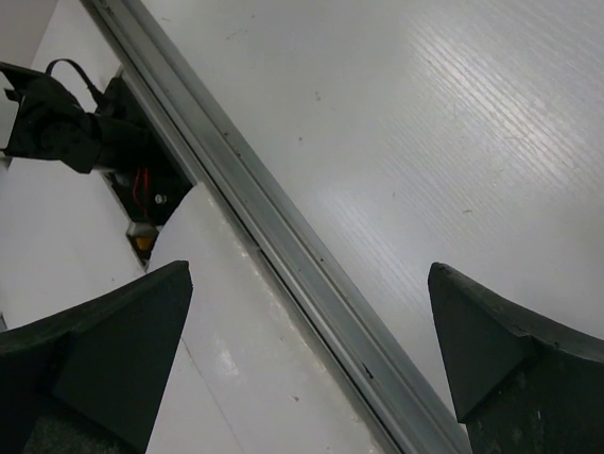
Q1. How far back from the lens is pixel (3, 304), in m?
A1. 0.746 meters

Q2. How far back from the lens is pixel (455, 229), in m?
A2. 0.297 meters

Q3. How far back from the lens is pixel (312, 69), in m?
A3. 0.367 meters

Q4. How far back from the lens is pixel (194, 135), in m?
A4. 0.469 meters

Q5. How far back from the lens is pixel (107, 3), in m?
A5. 0.578 meters

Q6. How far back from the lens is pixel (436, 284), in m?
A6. 0.136 meters

